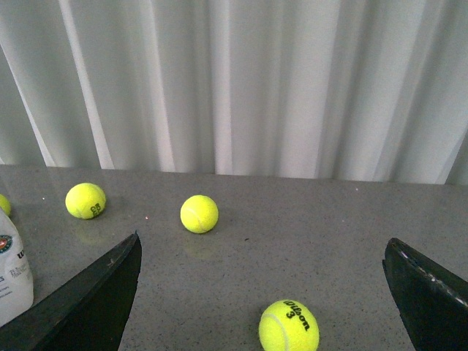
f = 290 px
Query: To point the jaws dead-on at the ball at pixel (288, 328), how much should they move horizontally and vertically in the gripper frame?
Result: Right: 4.8 centimetres, down: 21.5 centimetres
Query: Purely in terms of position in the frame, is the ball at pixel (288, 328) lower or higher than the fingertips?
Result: Lower
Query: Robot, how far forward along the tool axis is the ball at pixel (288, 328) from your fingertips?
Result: 10.7 centimetres
